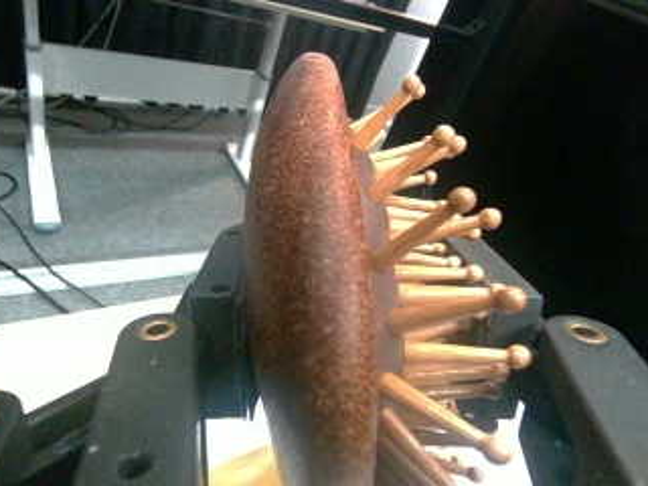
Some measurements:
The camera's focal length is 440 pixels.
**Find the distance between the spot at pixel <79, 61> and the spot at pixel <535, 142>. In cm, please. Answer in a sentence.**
The vector from the spot at pixel <79, 61> to the spot at pixel <535, 142> has a length of 136.4cm.

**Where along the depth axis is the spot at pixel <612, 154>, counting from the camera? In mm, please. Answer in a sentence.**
The spot at pixel <612, 154> has a depth from the camera of 1072mm.

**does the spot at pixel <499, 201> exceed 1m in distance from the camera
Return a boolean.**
true

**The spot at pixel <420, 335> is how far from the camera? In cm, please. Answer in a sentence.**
From where the picture was taken, the spot at pixel <420, 335> is about 8.4cm away.

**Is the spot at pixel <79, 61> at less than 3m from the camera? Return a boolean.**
true

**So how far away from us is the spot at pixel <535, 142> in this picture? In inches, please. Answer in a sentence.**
From the lens, the spot at pixel <535, 142> is about 48.1in away.

